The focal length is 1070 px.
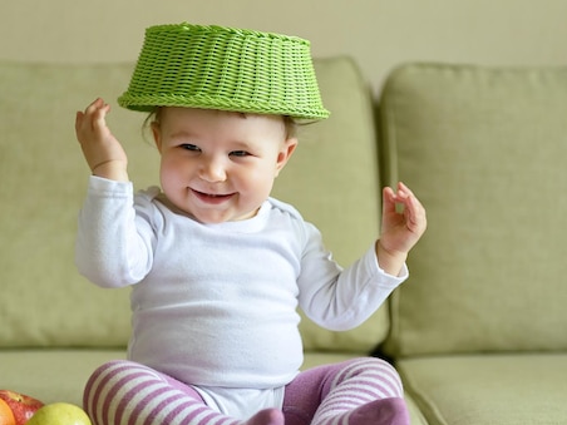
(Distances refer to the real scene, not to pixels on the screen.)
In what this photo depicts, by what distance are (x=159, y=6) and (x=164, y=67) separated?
1.10m

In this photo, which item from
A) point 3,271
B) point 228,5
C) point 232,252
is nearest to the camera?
point 232,252

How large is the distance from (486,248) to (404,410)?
867 mm

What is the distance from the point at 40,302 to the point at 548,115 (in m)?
1.01

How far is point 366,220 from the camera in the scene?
2023 mm

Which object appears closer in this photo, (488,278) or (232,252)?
(232,252)

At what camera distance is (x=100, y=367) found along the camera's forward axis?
1276mm

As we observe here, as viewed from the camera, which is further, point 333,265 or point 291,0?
point 291,0

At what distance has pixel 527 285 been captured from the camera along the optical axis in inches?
77.1

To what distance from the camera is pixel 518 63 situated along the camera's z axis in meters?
2.42

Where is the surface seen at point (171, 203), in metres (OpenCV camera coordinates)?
(-0.15, -0.01, 1.42)

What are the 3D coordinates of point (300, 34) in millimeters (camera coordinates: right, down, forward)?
(38, -395, 2380)

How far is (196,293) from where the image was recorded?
4.43 feet

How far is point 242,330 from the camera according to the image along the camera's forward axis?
1.34m

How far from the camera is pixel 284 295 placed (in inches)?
55.3

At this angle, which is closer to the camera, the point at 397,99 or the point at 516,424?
the point at 516,424

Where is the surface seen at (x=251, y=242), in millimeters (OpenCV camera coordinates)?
(-42, 39, 1396)

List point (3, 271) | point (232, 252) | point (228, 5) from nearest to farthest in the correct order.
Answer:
point (232, 252) → point (3, 271) → point (228, 5)

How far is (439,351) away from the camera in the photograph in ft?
6.43

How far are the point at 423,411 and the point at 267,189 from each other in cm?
44

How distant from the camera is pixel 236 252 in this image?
54.4 inches

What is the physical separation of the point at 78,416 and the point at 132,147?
0.89 meters

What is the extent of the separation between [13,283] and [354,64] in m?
0.80
